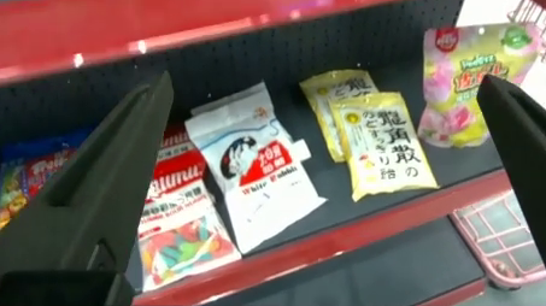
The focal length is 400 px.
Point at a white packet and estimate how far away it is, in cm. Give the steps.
Position in the image: (241, 139)
Edge pixels: (219, 107), (284, 228)
Span in the image = √((284 − 219)² + (228 − 107)²) = 137 px
Physical span ≈ 21.2 cm
Depth = focal length × physical span / span in the image = 400 × 21.2 / 137 = 61.9 cm
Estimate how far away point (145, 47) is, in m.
0.23
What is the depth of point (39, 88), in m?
0.58
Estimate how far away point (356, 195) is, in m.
0.58
